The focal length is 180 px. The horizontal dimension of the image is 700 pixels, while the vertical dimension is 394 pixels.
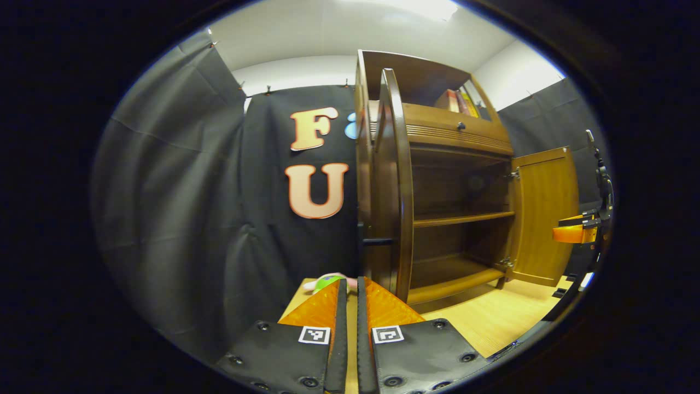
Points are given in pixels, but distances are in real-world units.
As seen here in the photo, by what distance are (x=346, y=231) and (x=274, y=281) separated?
0.548 m

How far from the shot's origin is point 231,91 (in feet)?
2.180

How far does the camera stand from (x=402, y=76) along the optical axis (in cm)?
66.4

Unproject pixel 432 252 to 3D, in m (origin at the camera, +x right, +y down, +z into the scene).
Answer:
(0.421, 0.304, 0.775)

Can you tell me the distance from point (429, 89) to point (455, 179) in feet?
1.969

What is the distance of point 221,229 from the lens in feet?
2.004

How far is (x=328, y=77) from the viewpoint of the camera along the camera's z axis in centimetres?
98.7

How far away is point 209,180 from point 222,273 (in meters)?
0.456

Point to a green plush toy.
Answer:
[328, 282]

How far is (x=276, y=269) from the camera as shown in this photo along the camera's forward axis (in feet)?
2.840

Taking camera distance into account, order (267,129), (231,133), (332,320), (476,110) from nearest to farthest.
(332,320) → (476,110) → (231,133) → (267,129)

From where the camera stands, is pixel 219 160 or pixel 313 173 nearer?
pixel 219 160

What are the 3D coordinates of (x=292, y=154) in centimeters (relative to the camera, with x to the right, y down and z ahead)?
(-30.7, -27.9, 89.9)

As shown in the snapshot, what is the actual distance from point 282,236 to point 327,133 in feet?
2.288

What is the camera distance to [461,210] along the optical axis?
2.559 feet

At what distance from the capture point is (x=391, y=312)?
0.257 feet

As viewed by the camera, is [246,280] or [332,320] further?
[246,280]

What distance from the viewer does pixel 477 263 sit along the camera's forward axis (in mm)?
611
